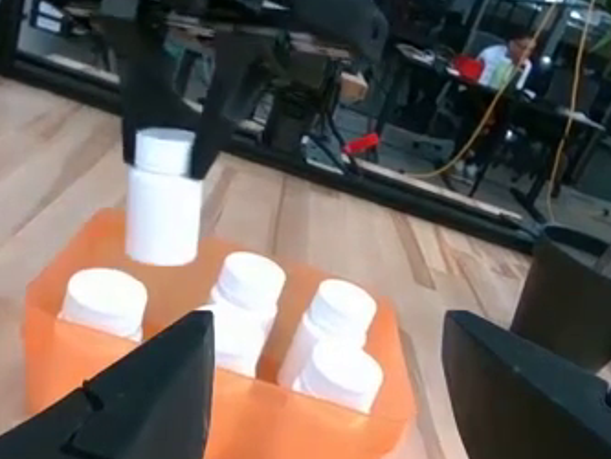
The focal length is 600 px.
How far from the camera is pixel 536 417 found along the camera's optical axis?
74 mm

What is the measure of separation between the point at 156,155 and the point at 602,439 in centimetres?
26.5

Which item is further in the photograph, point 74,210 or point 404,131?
point 404,131

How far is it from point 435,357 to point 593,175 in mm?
4549

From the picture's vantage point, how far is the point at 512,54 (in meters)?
4.17

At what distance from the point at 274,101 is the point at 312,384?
1.672 ft

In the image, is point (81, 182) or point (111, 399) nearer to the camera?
point (111, 399)

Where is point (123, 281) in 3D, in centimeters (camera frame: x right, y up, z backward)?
(-8.5, -2.5, -27.7)

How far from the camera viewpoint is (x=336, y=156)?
30.61 inches

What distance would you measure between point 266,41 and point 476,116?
422.3 centimetres

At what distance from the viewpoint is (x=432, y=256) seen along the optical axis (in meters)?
0.67

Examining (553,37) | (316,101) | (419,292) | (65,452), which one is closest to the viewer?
(65,452)

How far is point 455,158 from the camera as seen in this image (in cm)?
437.4

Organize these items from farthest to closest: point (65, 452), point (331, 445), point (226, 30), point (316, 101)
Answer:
point (316, 101) → point (226, 30) → point (331, 445) → point (65, 452)

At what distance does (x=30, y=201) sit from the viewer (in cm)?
46.5

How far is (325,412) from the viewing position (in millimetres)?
263

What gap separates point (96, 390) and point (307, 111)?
2.223 feet

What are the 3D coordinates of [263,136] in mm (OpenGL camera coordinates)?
(-53, 115, -749)

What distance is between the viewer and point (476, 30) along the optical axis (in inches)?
165.78

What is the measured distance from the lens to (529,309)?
1.748 feet

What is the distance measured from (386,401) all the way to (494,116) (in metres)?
4.31

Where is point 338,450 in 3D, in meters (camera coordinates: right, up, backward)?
(0.015, -0.102, -0.273)

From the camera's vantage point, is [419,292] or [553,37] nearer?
[419,292]
